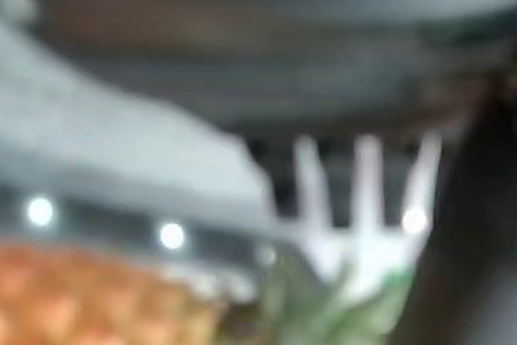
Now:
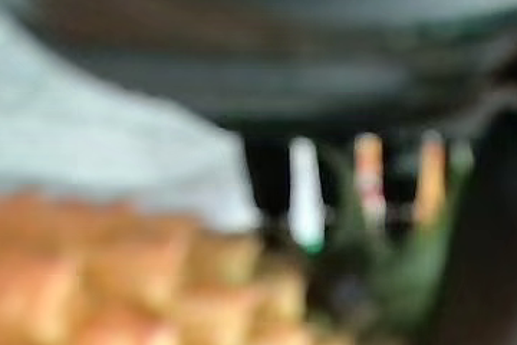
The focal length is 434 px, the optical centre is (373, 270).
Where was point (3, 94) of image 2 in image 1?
[149, 116]
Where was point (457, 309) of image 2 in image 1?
on the gripper
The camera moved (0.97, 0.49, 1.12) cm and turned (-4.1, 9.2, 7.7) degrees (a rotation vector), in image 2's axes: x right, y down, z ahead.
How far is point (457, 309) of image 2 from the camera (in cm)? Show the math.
In image 1: it moves with the camera, so can't triangulate
Depth: about 6.9 cm
